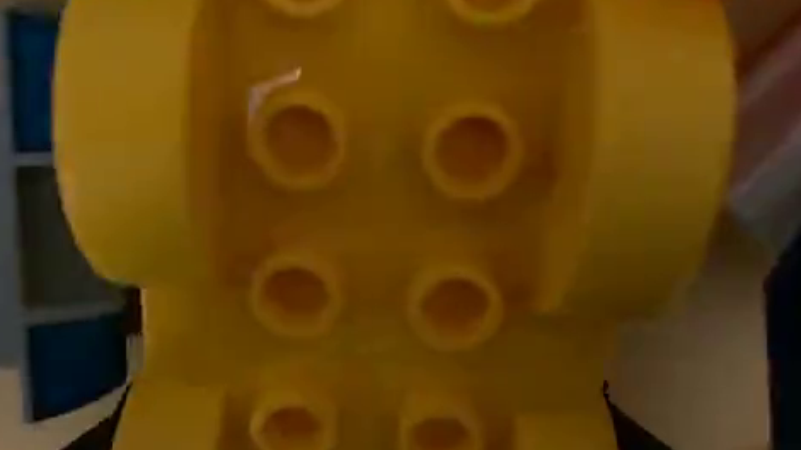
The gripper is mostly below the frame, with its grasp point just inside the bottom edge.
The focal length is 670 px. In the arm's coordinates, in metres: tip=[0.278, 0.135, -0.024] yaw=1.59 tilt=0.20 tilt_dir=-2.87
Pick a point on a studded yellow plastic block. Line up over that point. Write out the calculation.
Studded yellow plastic block: at (379, 205)
Spot straight below the gripper: (362, 443)
Gap right in the image ~ 0.003 m
Gap up in the image ~ 0.040 m
Image right, in the arm's axes = (cos(yaw), sin(yaw)) = (cos(1.59), sin(1.59)) = (-0.019, 1.000)
Image up, in the arm's axes = (-sin(yaw), cos(yaw)) = (-1.000, -0.019)
Move = gap right * image right + gap up * image up = 0.003 * (-0.019, 1.000) + 0.040 * (-1.000, -0.019) = (-0.040, 0.002) m
Goal = tip + move = (0.278, 0.135) + (-0.040, 0.002) = (0.238, 0.137) m
Distance to move = sqrt((-0.040)**2 + 0.002**2) = 0.040 m
Already lined up (within 0.02 m)? 0.040 >= 0.02, so no
